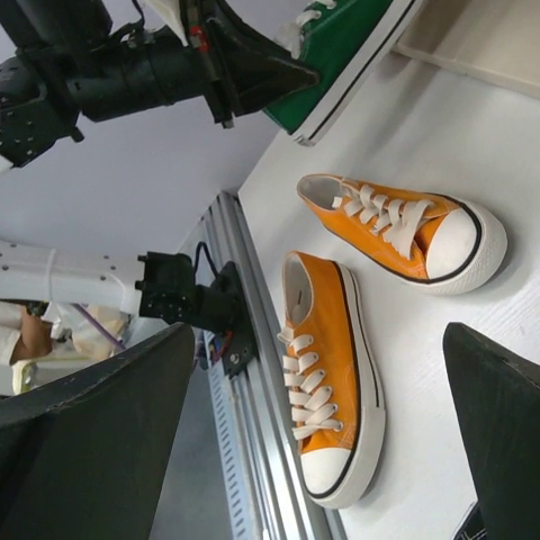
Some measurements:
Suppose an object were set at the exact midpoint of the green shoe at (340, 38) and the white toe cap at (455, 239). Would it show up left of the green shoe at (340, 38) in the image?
no
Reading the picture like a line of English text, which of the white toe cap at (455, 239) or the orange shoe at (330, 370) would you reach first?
the orange shoe
